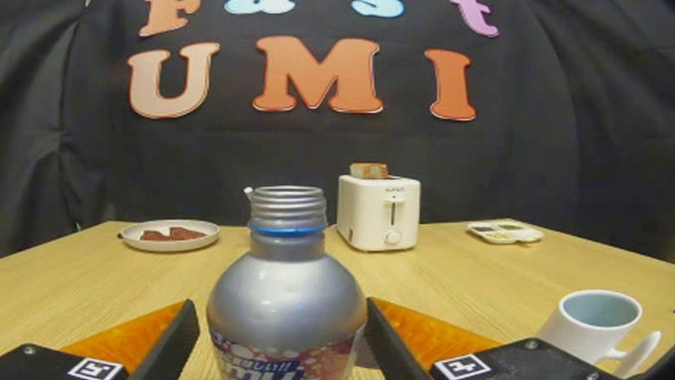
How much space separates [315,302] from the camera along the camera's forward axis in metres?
0.116

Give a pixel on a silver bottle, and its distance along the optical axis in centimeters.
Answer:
(285, 319), 11.0 centimeters

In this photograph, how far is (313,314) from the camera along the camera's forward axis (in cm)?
11.3

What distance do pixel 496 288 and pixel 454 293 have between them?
6.6 cm

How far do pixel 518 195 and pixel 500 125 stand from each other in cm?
23.8

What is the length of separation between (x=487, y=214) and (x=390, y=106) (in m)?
0.437

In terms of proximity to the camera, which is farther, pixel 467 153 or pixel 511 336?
pixel 467 153

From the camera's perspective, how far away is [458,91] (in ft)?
2.693

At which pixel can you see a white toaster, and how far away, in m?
(379, 213), 0.528 m

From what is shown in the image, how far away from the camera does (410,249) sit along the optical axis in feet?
1.824

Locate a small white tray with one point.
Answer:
(505, 231)

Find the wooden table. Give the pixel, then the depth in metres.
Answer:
(44,289), 0.260 metres

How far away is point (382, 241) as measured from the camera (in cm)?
53.2

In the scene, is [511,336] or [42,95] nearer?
[511,336]

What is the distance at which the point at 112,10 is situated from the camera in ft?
2.224

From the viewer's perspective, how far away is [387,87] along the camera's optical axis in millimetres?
798

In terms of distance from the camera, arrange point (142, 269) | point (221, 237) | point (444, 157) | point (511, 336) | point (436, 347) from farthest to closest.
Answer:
point (444, 157) → point (221, 237) → point (142, 269) → point (511, 336) → point (436, 347)

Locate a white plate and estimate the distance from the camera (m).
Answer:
(169, 247), 0.471 m

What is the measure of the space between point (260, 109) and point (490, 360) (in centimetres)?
78.0

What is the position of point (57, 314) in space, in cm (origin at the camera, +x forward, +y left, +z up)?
(21.5, 27.7, -15.1)

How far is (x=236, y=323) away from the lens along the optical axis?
0.362 feet

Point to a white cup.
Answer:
[593,324]

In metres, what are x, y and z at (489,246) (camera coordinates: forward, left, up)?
(0.563, -0.296, -0.119)
